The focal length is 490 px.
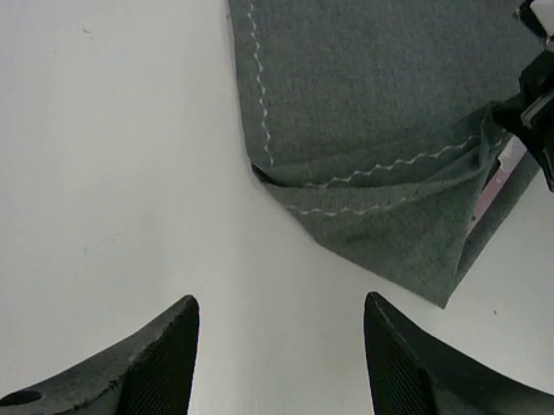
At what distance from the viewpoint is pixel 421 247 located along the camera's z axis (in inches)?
16.24

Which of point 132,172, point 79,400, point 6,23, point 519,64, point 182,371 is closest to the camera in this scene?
point 79,400

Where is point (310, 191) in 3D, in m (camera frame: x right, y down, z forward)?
(0.028, -0.013, 0.420)

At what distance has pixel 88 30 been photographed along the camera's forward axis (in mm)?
451

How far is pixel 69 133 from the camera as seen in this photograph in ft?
1.367

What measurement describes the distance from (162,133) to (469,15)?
0.327 meters

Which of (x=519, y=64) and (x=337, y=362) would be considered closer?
(x=337, y=362)

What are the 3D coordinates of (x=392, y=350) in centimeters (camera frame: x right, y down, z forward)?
(2.6, 3.2, 10.8)

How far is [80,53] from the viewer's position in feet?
1.453

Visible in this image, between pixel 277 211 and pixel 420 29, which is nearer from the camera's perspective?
pixel 277 211

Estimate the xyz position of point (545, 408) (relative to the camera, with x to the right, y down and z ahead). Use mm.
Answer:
(38, 28, 67)

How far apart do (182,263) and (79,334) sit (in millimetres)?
92

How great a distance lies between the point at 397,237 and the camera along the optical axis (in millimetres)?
414

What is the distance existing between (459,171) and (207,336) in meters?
0.259

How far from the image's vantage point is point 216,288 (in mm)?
386

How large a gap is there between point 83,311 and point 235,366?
123 mm

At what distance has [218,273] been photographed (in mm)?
390

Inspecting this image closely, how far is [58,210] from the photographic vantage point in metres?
0.394

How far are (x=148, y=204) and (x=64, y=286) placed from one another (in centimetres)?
9.0

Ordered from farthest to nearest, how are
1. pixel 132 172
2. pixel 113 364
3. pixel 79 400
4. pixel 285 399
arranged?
pixel 132 172, pixel 285 399, pixel 113 364, pixel 79 400

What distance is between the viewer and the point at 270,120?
1.435 ft

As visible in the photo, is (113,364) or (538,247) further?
(538,247)

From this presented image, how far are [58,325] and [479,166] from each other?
0.372 m
